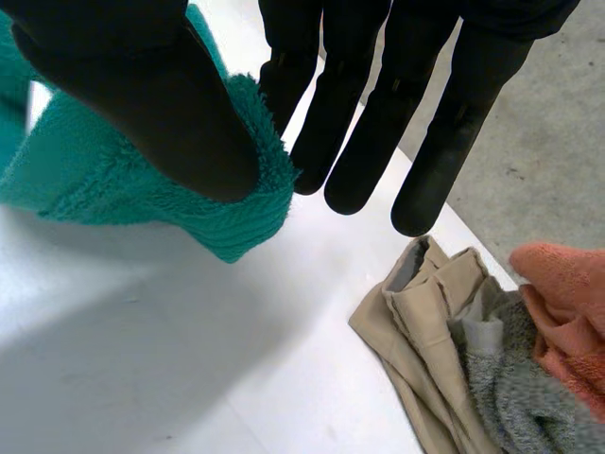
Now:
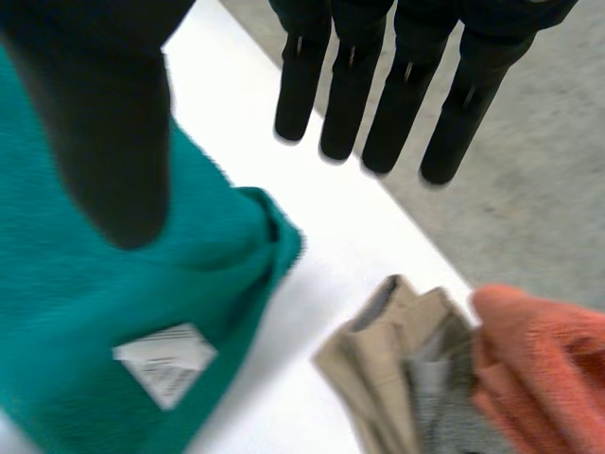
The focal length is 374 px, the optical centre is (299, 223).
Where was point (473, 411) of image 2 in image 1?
[540, 373]
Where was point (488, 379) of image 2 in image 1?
[559, 338]
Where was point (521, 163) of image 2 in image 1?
[549, 120]
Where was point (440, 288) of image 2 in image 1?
[471, 249]
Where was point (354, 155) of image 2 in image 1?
hidden
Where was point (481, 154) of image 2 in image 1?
[506, 111]
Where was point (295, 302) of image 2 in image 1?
[326, 261]
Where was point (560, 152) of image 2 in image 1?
[593, 107]
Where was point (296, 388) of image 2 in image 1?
[335, 351]
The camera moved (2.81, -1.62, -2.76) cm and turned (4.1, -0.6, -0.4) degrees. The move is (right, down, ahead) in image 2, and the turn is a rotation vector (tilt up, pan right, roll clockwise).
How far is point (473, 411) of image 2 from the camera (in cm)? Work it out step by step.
Same point in image 1: (540, 373)
Lens distortion: small
With the camera's turn undone = (540, 373) rotated by (-4.1, 0.6, 0.4) degrees = (552, 408)
Parallax in x = 552 - 473 = 79 px
Pixels from centre = 552 - 299 = 253 px
Depth = (focal length · move right - pixels from centre · move ahead) / parallax = (374 · 2.81 - 253 · (-2.76)) / 79 = (1050.94 - (-698.28)) / 79 = 1749.22 / 79 = 22.1 cm
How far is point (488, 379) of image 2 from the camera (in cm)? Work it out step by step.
Same point in image 1: (559, 338)
Lens distortion: small
With the camera's turn undone = (559, 338) rotated by (-4.1, 0.6, 0.4) degrees = (571, 371)
Parallax in x = 571 - 488 = 83 px
Pixels from centre = 571 - 299 = 272 px
Depth = (focal length · move right - pixels from centre · move ahead) / parallax = (374 · 2.81 - 272 · (-2.76)) / 83 = (1050.94 - (-750.72)) / 83 = 1801.66 / 83 = 21.7 cm
